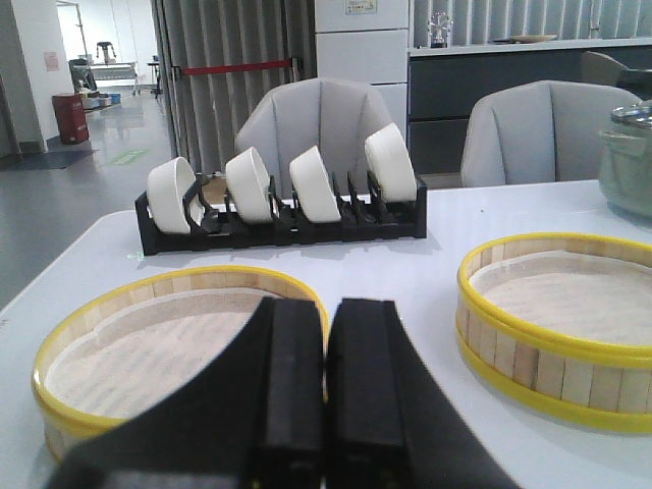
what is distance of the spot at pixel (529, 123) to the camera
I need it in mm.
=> 1100 mm.
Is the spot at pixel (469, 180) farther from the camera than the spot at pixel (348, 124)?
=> no
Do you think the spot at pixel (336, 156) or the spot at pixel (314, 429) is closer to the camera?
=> Looks like the spot at pixel (314, 429).
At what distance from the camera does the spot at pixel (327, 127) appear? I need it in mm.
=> Estimated at 1551 mm.
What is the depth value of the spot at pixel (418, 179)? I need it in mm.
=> About 705 mm from the camera.
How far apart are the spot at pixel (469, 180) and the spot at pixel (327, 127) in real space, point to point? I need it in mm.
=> Approximately 659 mm.
